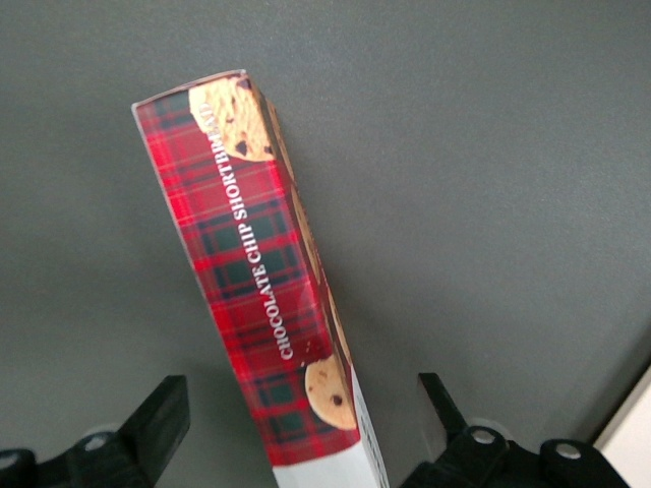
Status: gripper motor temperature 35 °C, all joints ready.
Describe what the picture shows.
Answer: A box of chocolate chip shortbread with a tartan design lies on a plain surface, with two black gripper fingers at the bottom of the view and part of a pale object in the lower right corner.
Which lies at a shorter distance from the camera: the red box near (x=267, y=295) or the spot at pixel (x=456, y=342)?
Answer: Of the red box near (x=267, y=295) and the spot at pixel (x=456, y=342), the shallower in depth is the red box near (x=267, y=295).
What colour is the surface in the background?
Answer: The surface is grey.
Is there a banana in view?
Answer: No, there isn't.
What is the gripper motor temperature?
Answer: The gripper motor temperature is 35 °C.
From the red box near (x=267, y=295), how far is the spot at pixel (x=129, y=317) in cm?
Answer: Straight-line distance, the red box near (x=267, y=295) to the spot at pixel (x=129, y=317): 12.9 cm.
